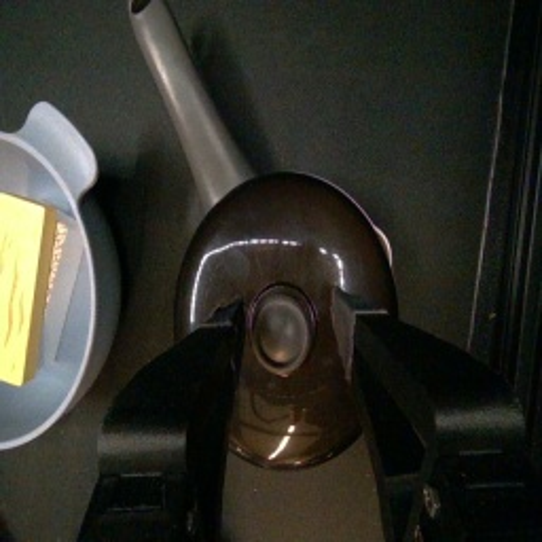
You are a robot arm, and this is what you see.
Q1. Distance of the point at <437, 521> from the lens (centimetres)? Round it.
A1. 7 cm.

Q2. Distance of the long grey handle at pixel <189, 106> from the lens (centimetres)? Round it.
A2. 18 cm.

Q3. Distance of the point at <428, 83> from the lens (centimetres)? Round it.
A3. 19 cm.

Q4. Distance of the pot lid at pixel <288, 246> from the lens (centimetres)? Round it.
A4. 15 cm.

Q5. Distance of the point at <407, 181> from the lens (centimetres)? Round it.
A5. 19 cm.

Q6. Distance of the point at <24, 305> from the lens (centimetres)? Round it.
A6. 18 cm.

